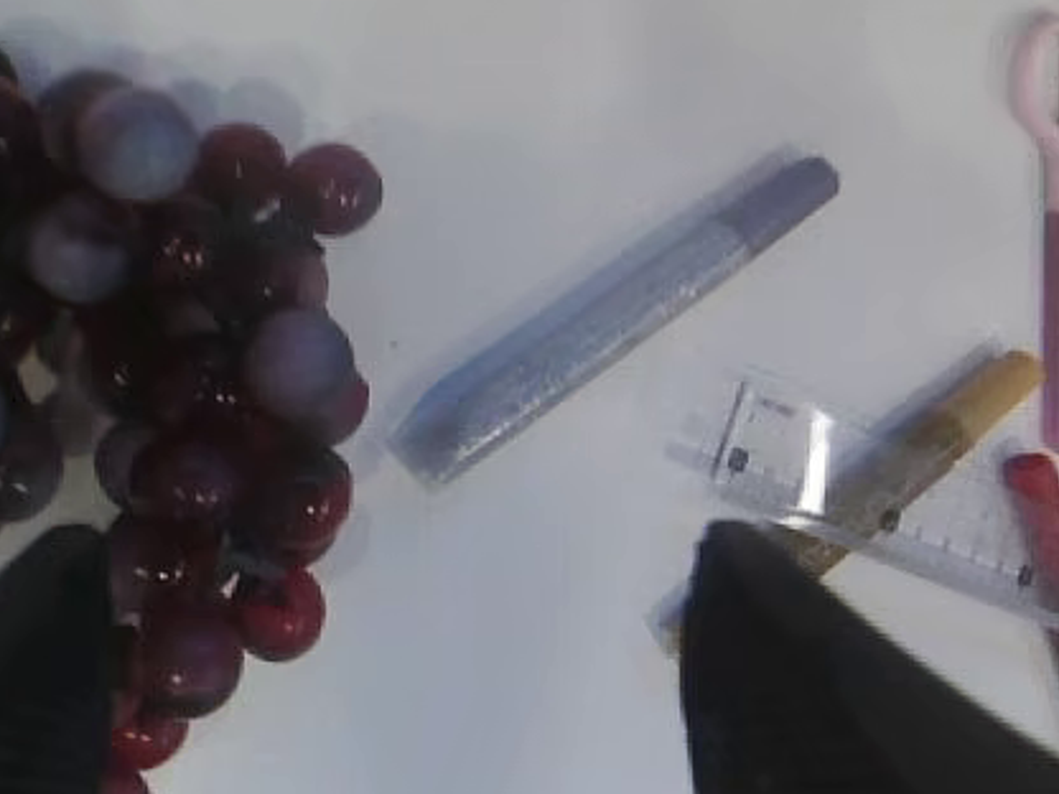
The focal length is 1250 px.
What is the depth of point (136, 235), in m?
0.197
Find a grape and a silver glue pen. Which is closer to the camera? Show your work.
Grape: at (136, 141), depth: about 18.8 cm
Silver glue pen: at (645, 288), depth: about 29.0 cm
Comparison: 18.8 < 29.0
Answer: grape
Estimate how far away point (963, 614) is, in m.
0.345
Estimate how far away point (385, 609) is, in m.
0.274
